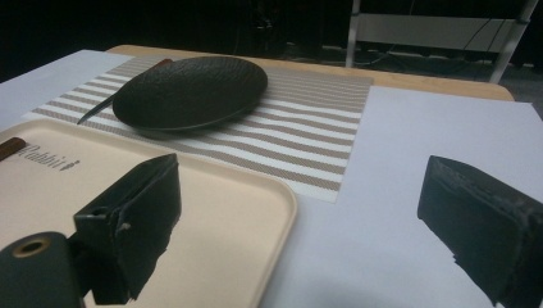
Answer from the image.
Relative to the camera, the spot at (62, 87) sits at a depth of 460 millimeters.
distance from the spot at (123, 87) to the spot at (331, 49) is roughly 1974 millimeters
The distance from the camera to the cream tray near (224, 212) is 240 millimeters.
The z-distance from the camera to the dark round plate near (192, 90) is 406 millimeters.
